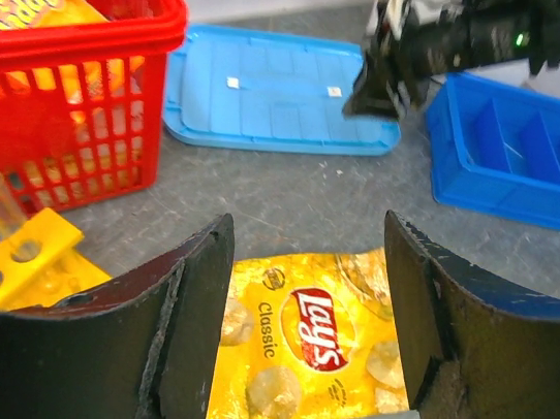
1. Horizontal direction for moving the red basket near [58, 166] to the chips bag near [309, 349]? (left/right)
right
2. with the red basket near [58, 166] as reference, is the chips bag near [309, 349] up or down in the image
down
